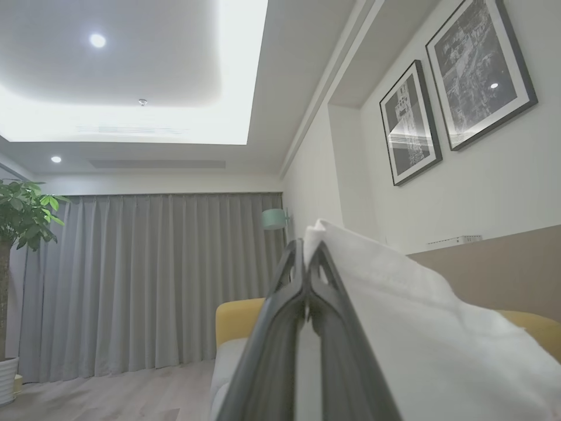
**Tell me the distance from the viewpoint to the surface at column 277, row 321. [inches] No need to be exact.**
Along the camera's viewing axis, the surface at column 277, row 321 is 3 in out.

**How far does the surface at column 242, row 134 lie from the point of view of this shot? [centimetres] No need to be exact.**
The camera sees the surface at column 242, row 134 at a depth of 322 cm.

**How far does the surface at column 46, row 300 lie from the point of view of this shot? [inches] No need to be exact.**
The surface at column 46, row 300 lies at roughly 131 in from the camera.

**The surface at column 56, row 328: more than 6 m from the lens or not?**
No

